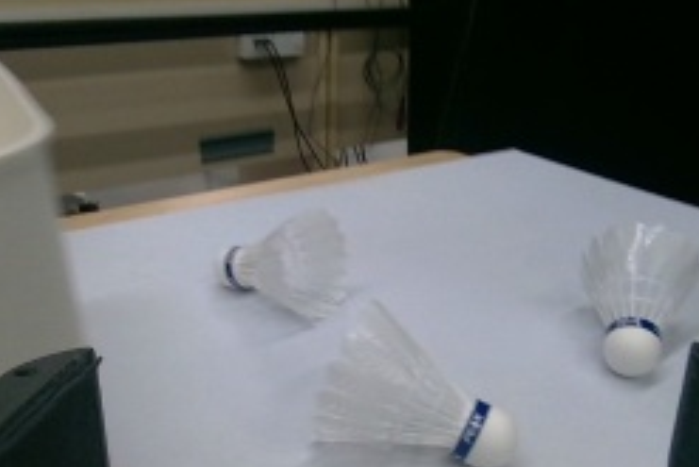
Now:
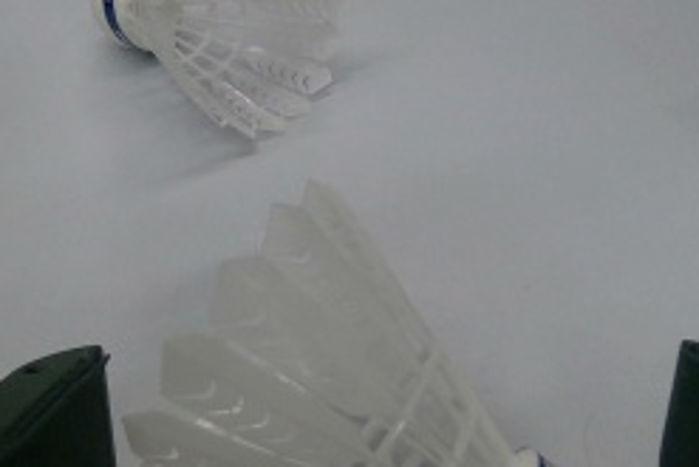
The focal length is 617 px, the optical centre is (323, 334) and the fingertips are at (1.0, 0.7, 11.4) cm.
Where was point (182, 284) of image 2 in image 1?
[293, 380]
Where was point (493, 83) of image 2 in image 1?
[428, 293]
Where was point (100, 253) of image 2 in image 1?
[246, 371]
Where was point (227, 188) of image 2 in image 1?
[304, 342]
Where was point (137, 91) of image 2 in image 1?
[241, 306]
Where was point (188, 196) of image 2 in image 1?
[284, 346]
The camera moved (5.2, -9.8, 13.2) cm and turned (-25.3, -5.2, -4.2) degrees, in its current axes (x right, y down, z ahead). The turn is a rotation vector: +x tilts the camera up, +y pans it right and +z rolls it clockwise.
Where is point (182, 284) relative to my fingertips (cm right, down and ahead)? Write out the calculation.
Same point in image 1: (293, 380)
Lens distortion: small
Corrected for the turn = (293, 380) rotated by (25.3, 5.2, 4.2) degrees = (357, 96)
Parallax in y = 96 − 284 = -188 px
Pixels from centre = 96 − 334 = -238 px
Depth = (focal length × move down − pixels from centre × move ahead) ÷ parallax = (617 × (-9.8) − (-238) × 13.2) ÷ (-188) = (-6046.6 − (-3141.6)) ÷ (-188) = -2905 ÷ (-188) = 15.5 cm
Right of the camera = (x − centre x) × depth ÷ focal length = (182 − 323) × 15.5 ÷ 617 = -3.5 cm
Down from the camera = (y − centre y) × depth ÷ focal length = (284 − 334) × 15.5 ÷ 617 = -1.3 cm
From the fingertips = (right, down, depth) − fingertips = (-3.5, -1.3, 15.5) − (1.0, 0.7, 11.4) = (-4.5, -2.0, 4.1) cm
Between the fingers? no
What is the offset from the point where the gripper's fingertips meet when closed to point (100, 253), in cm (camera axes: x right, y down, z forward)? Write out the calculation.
Same point in image 1: (246, 371)
Lens distortion: small
Corrected for the turn = (246, 371) rotated by (25.3, 5.2, 4.2) degrees = (307, 83)
Parallax in x = 307 − 100 = 207 px
Pixels from centre = 307 − 323 = -16 px
Depth = (focal length × move right − pixels from centre × move ahead) ÷ parallax = (617 × 5.2 − (-16) × 13.2) ÷ 207 = (3208.4 − (-211.2)) ÷ 207 = 3419.6 ÷ 207 = 16.5 cm
Right of the camera = (x − centre x) × depth ÷ focal length = (100 − 323) × 16.5 ÷ 617 = -6.0 cm
Down from the camera = (y − centre y) × depth ÷ focal length = (253 − 334) × 16.5 ÷ 617 = -2.2 cm
From the fingertips = (right, down, depth) − fingertips = (-6.0, -2.2, 16.5) − (1.0, 0.7, 11.4) = (-7.0, -2.9, 5.1) cm
Between the fingers? no
